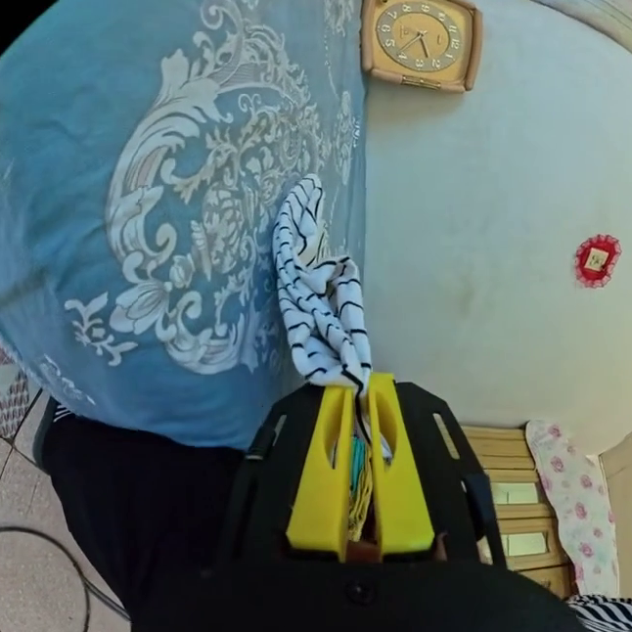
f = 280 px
Now determine: the spot at (391, 356) or the spot at (478, 326), which is farther from the camera?
a. the spot at (478, 326)
b. the spot at (391, 356)
b. the spot at (391, 356)
Range to the spot at (477, 379)?
a. 3.1 feet
b. 5.1 feet
b. 5.1 feet
What's the camera's distance to the spot at (521, 461)?
a. 7.6 feet
b. 4.9 feet
c. 3.2 feet
d. 2.0 feet
b. 4.9 feet
Depth-wise, the spot at (197, 291) or the spot at (491, 276): which comes first?
a. the spot at (491, 276)
b. the spot at (197, 291)
b. the spot at (197, 291)
What depth does the camera see the spot at (276, 163) at?
a. 2.7 feet
b. 1.7 feet
c. 1.0 feet
d. 0.6 feet
c. 1.0 feet
Estimate the distance that separates the spot at (477, 379) and the spot at (197, 291).
a. 6.0 feet
b. 3.8 feet
a. 6.0 feet
